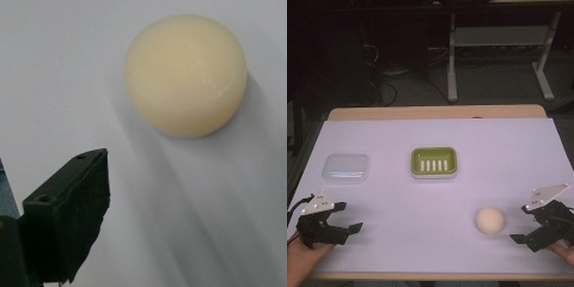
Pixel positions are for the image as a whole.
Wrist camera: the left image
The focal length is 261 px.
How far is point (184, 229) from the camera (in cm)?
14.3
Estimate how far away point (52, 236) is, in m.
0.062
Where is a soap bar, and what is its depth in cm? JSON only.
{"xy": [187, 74], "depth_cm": 12.8}
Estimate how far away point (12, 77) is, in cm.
17.6
